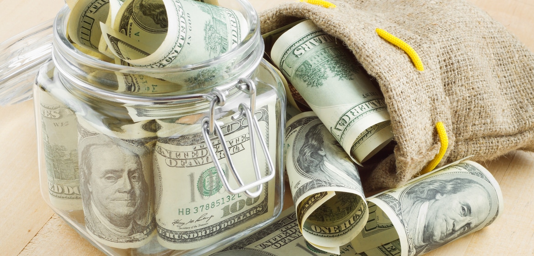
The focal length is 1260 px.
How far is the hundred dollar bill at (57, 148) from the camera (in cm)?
55.1
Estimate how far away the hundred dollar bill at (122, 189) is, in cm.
53.7
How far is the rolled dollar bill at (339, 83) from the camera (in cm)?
57.1
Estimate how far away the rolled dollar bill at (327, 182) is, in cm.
57.0
